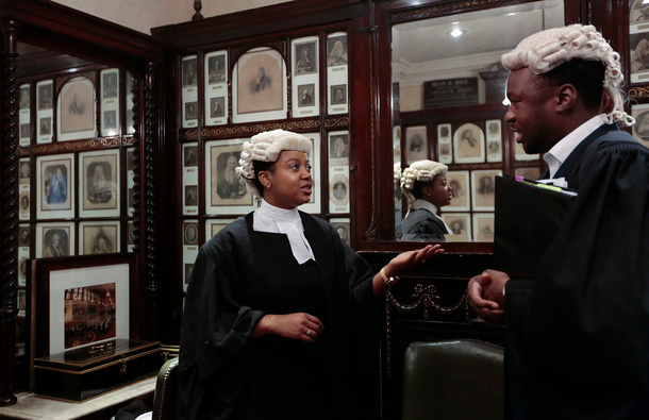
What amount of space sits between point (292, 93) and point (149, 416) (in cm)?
210

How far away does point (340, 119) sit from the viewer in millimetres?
3357

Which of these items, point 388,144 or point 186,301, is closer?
point 186,301

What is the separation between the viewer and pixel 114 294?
3.55m

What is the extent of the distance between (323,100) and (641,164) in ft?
7.63

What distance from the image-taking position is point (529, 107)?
1.54m

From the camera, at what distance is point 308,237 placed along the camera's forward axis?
2.40 m

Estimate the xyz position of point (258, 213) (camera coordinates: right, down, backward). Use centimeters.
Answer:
(-30, 1, -242)

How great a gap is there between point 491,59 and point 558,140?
1.81m

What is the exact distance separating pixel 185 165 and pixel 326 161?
3.58ft

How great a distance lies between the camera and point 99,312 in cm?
344

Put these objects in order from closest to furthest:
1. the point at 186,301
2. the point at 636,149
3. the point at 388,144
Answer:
the point at 636,149, the point at 186,301, the point at 388,144

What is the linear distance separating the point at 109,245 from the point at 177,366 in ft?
5.58

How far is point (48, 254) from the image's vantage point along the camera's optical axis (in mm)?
3254

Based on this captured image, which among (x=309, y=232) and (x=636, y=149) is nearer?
(x=636, y=149)

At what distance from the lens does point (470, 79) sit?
10.8ft

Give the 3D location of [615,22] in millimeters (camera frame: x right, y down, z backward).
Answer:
(1435, -923, -2643)

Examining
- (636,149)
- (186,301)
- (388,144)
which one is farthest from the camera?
(388,144)

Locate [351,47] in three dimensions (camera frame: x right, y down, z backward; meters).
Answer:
(0.16, -0.99, -3.24)

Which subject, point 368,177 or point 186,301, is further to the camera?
point 368,177

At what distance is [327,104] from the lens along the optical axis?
3.40m

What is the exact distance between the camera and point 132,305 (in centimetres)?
367

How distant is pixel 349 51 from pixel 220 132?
1.06 metres
